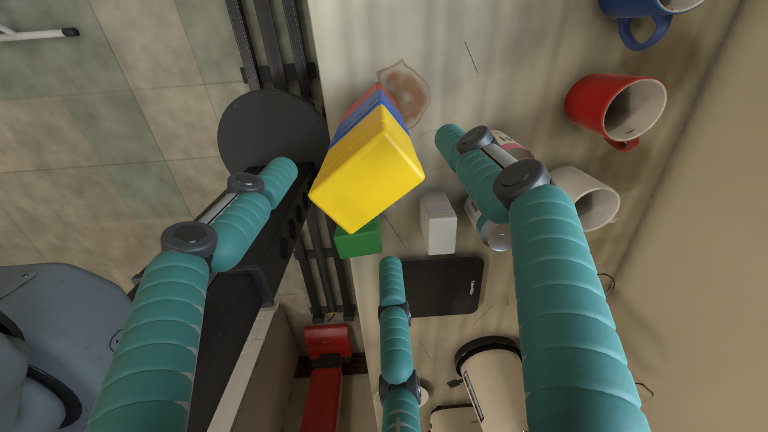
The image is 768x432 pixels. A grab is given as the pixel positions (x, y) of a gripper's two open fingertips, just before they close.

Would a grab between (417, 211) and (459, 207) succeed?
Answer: Yes

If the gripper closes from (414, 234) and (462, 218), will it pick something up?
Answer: Yes

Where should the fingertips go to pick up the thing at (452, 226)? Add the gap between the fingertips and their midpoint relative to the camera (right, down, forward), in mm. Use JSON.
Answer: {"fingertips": [[418, 227], [458, 224]], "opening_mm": 67, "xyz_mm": [92, 18, 485]}

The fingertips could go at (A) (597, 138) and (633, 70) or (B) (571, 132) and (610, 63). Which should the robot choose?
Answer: A

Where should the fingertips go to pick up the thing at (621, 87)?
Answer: [[597, 138], [638, 71]]

